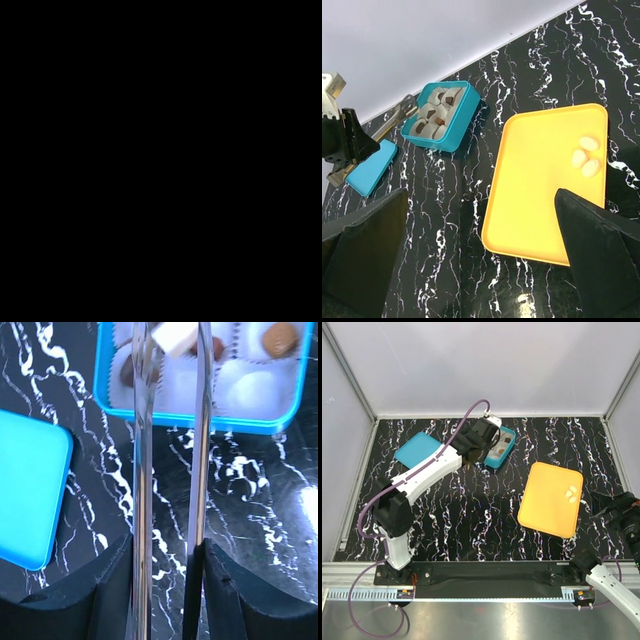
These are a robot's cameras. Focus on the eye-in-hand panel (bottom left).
how far in front of the tool tip is the empty cup at pixel [253, 389], along the approach -> About 7.6in.
Is the target, the empty cup at pixel [253, 389], left or right of where the fingers are? -> Right.
What forward advance puts the fingertips level with the blue box at pixel [234, 425]? -> About 5.5in.
